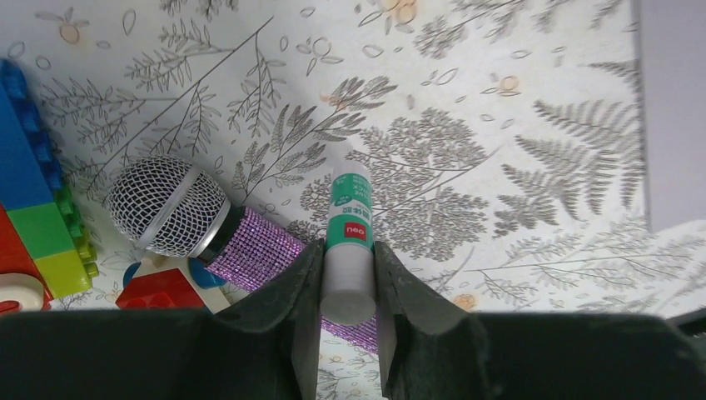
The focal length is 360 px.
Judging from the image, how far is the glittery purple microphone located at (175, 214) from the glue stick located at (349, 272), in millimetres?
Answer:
95 millimetres.
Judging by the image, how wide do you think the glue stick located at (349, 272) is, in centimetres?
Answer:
1.7 centimetres.
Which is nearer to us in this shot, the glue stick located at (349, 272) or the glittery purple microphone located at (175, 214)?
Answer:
The glue stick.
